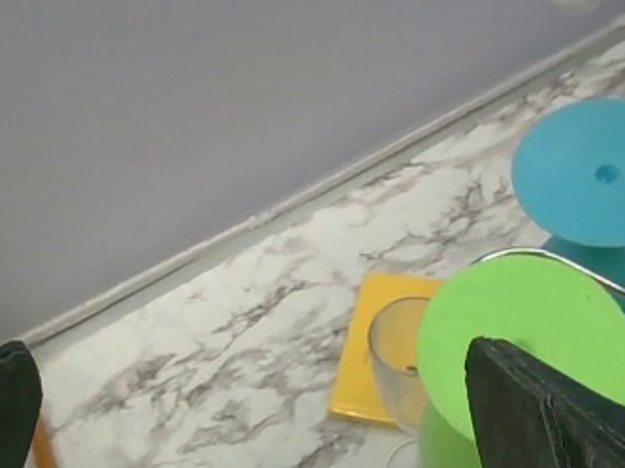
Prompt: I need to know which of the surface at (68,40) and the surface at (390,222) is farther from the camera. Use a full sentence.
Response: For the surface at (68,40) versus the surface at (390,222), the deeper object is the surface at (390,222).

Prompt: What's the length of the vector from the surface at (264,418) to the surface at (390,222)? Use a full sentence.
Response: In the real scene, the surface at (264,418) and the surface at (390,222) are separated by 24.2 centimetres, point to point.

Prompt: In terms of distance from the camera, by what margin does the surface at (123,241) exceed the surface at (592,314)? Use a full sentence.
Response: Relative to the surface at (592,314), the surface at (123,241) is further back by 46.0 centimetres.

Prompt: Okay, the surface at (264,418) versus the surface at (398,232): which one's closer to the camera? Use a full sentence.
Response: Of the surface at (398,232) and the surface at (264,418), the one nearer the lens is the surface at (264,418).

